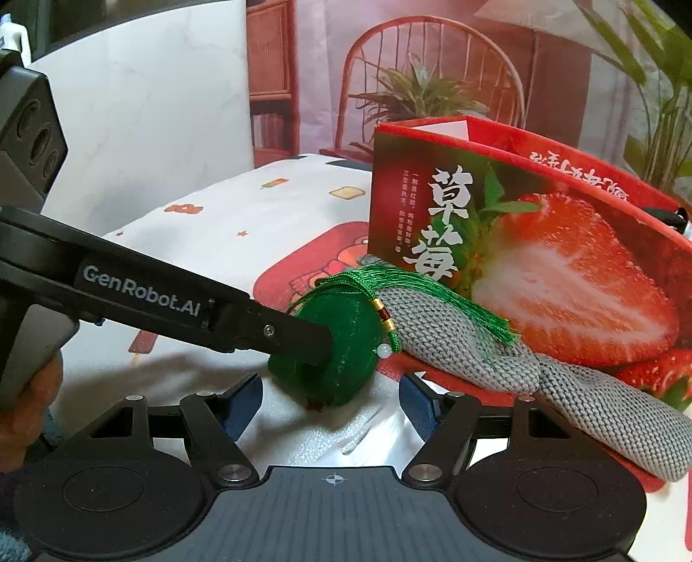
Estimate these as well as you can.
Input: The pouch near (342, 333) or pixel (420, 87), which one's closer?
Output: The pouch near (342, 333), by the look of it.
Input: Report the depth value at the grey knitted cloth near (541, 376).
Output: Approximately 158 millimeters.
Input: How far off is the red strawberry box near (541, 247) from whoever took this picture?
Output: The camera is 159 millimeters from the red strawberry box near (541, 247).
